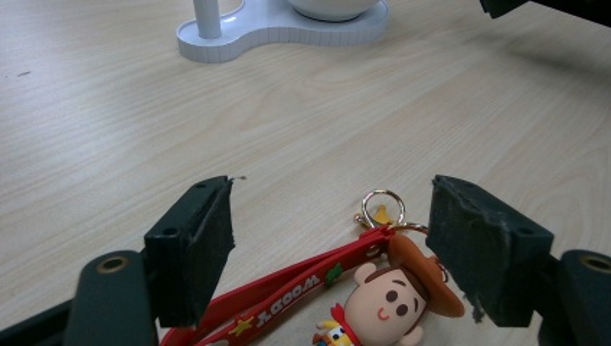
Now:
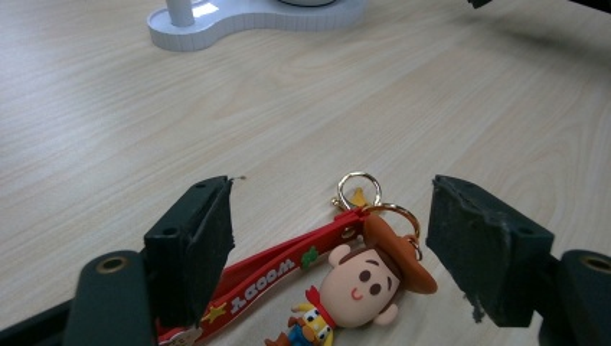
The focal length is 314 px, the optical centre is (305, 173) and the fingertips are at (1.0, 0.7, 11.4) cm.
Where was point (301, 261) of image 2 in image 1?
[326, 277]
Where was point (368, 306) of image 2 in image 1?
[394, 327]
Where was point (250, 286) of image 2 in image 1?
[276, 300]
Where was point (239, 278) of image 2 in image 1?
[266, 293]
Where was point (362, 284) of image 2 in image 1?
[389, 304]
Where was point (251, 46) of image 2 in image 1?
[275, 60]
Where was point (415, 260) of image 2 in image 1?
[442, 281]
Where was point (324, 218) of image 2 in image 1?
[348, 234]
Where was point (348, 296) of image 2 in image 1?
[374, 315]
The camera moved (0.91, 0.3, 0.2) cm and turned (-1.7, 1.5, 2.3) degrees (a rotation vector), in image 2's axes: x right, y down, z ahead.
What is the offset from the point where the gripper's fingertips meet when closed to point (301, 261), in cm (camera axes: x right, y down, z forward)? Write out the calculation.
In image 1: (326, 277)
Lens distortion: small
Corrected for the turn = (326, 277) rotated by (1.7, -1.5, -2.3) degrees = (322, 266)
Disparity in x = 322 - 301 = 21 px
Pixels from centre = 322 - 305 = 17 px
Depth = (focal length * move right - pixels from centre * move ahead) / disparity = (314 * 0.91 - 17 * 0.2) / 21 = (285.74 - 3.4) / 21 = 282.34 / 21 = 13.4 cm
Right of the camera = (x - centre x) * depth / focal length = (301 - 305) * 13.4 / 314 = -0.2 cm
Down from the camera = (y - centre y) * depth / focal length = (261 - 173) * 13.4 / 314 = 3.8 cm
From the fingertips = (right, down, depth) - fingertips = (-0.2, 3.8, 13.4) - (1.0, 0.7, 11.4) = (-1.2, 3.1, 2.0) cm
Between the fingers? no
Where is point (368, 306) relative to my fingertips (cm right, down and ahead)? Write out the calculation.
In image 1: (394, 327)
Lens distortion: small
Corrected for the turn = (394, 327) rotated by (1.7, -1.5, -2.3) degrees = (390, 311)
Disparity in x = 390 - 368 = 22 px
Pixels from centre = 390 - 305 = 85 px
Depth = (focal length * move right - pixels from centre * move ahead) / disparity = (314 * 0.91 - 85 * 0.2) / 22 = (285.74 - 17) / 22 = 268.74 / 22 = 12.2 cm
Right of the camera = (x - centre x) * depth / focal length = (368 - 305) * 12.2 / 314 = 2.4 cm
Down from the camera = (y - centre y) * depth / focal length = (306 - 173) * 12.2 / 314 = 5.2 cm
From the fingertips = (right, down, depth) - fingertips = (2.4, 5.2, 12.2) - (1.0, 0.7, 11.4) = (1.4, 4.5, 0.8) cm
Between the fingers? no
